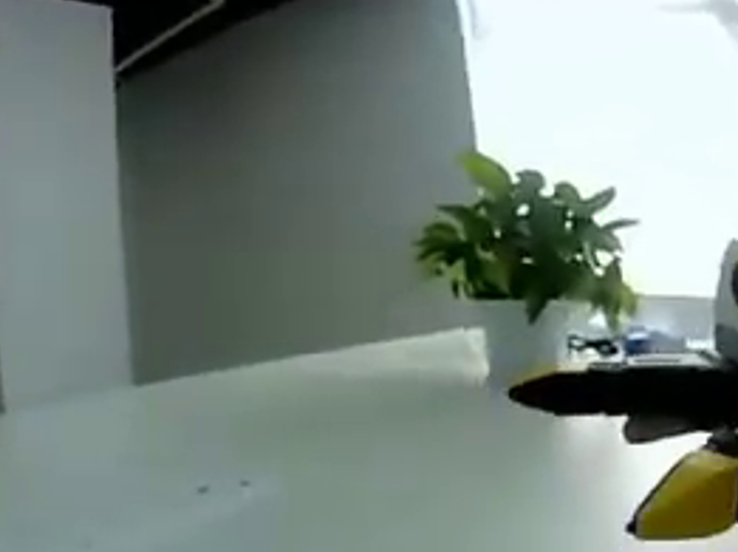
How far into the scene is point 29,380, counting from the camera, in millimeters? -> 2258 mm.
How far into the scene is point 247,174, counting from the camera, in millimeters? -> 3087 mm.
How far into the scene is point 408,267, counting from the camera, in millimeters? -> 2645 mm.
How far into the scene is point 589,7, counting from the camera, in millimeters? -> 2278 mm.
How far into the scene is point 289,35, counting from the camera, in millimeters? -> 2917 mm.
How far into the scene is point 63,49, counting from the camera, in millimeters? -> 2431 mm.
